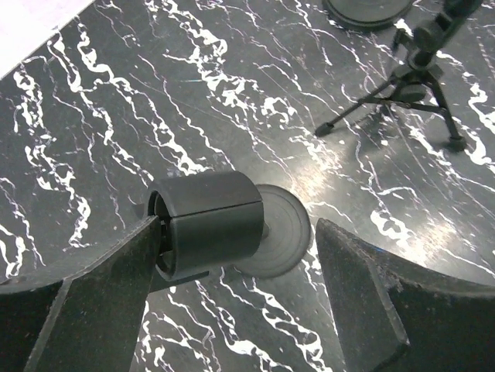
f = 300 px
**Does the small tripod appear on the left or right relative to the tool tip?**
Right

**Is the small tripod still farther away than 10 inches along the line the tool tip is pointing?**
No

